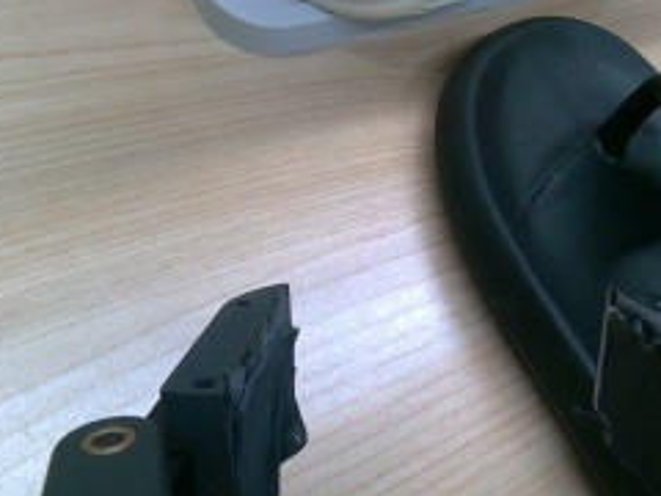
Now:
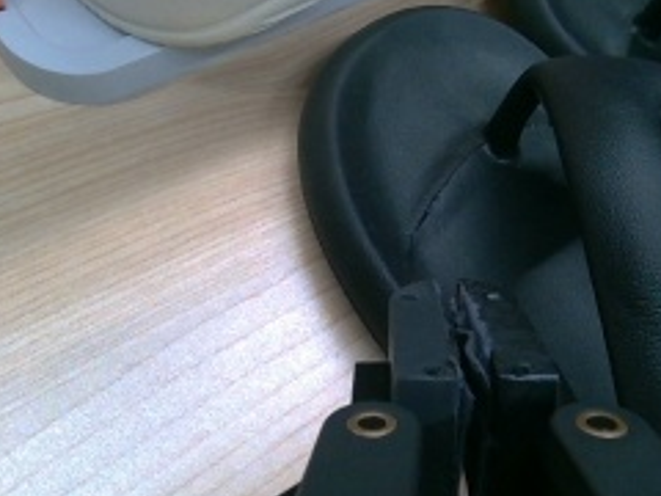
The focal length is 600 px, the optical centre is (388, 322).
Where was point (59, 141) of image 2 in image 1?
[234, 80]
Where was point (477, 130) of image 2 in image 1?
[591, 129]
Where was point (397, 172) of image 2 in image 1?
[520, 151]
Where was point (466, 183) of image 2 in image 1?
[577, 171]
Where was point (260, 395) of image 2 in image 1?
[376, 319]
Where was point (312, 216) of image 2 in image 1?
[439, 177]
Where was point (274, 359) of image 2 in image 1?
[391, 292]
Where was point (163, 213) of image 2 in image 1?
[312, 154]
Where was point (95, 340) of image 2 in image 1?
[245, 246]
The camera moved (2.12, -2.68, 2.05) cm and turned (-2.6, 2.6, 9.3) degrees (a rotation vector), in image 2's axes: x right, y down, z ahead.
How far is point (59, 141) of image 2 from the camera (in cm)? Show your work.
In image 1: (234, 80)
Lens distortion: small
Without the rotation = (234, 80) rotated by (2.6, -2.6, -9.3) degrees = (161, 76)
Disparity in x = 161 - 59 = 102 px
Pixels from centre = 161 - 388 = -227 px
Depth = (focal length × move right - pixels from centre × move ahead) / disparity = (600 × 2.12 - (-227) × 2.05) / 102 = (1272 - (-465.35)) / 102 = 1737.35 / 102 = 17.0 cm
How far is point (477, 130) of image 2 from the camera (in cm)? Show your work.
In image 1: (591, 129)
Lens distortion: small
Without the rotation = (591, 129) rotated by (2.6, -2.6, -9.3) degrees = (528, 73)
Disparity in y = 73 - 130 = -57 px
Pixels from centre = 73 - 322 = -249 px
Depth = (focal length × move down - pixels from centre × move ahead) / disparity = (600 × (-2.68) - (-249) × 2.05) / (-57) = (-1608 - (-510.45)) / (-57) = -1097.55 / (-57) = 19.3 cm
